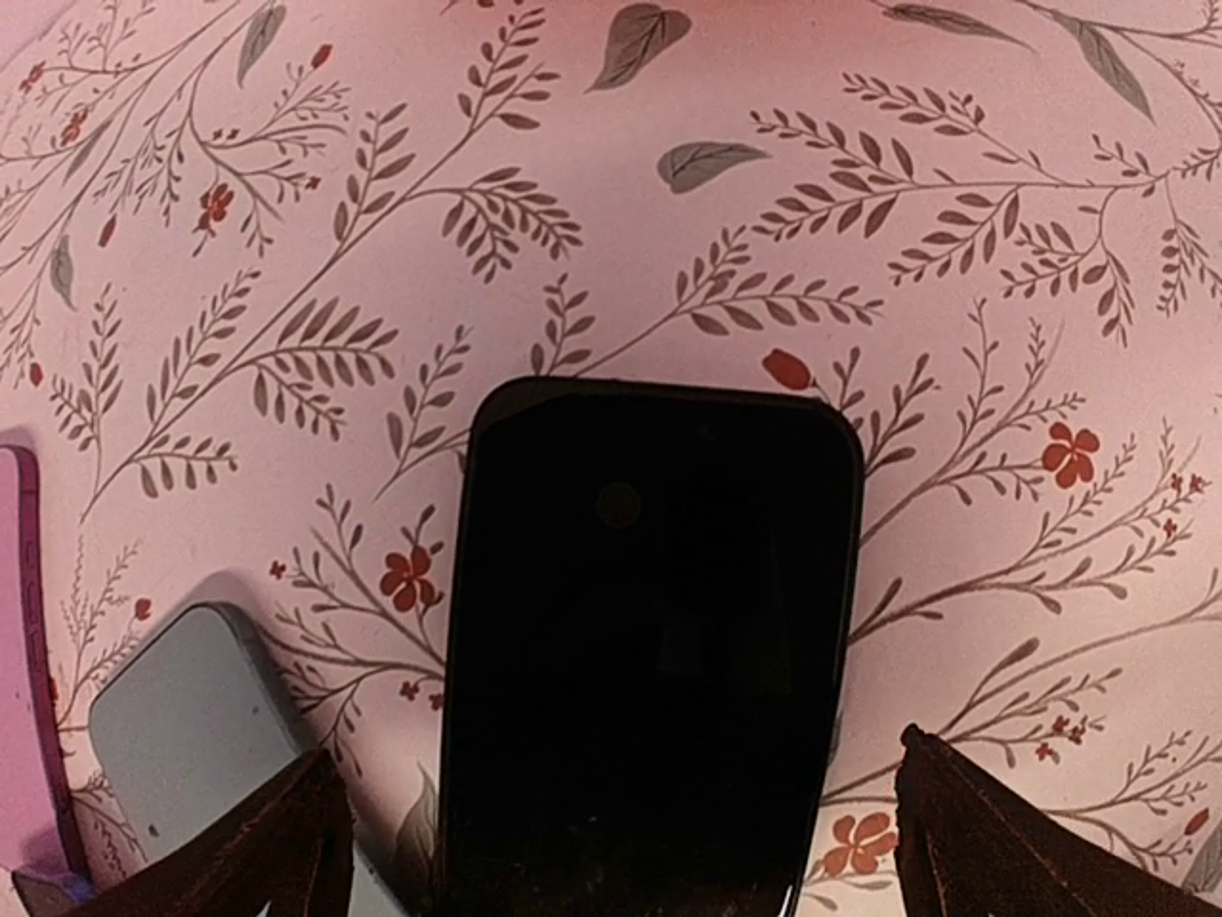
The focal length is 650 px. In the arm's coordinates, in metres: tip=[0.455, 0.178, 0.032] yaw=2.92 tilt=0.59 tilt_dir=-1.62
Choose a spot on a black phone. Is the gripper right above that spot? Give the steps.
Black phone: at (650, 631)
Going straight down, the gripper lands at: (632, 758)
Gap right in the picture ≈ 0.004 m
Gap up in the picture ≈ 0.024 m
Picture right, in the arm's axes = (cos(yaw), sin(yaw)) = (cos(2.92), sin(2.92)) = (-0.976, 0.220)
Picture up, in the arm's axes = (-sin(yaw), cos(yaw)) = (-0.220, -0.976)
Move = gap right × picture right + gap up × picture up = 0.004 × (-0.976, 0.220) + 0.024 × (-0.220, -0.976) = (-0.009, -0.023) m
Target = tip + move = (0.455, 0.178) + (-0.009, -0.023) = (0.446, 0.155) m
Distance to move = √((-0.009)² + (-0.023)²) = 0.025 m
Lined up (within 0.02 m)? 0.025 ≥ 0.02, so no
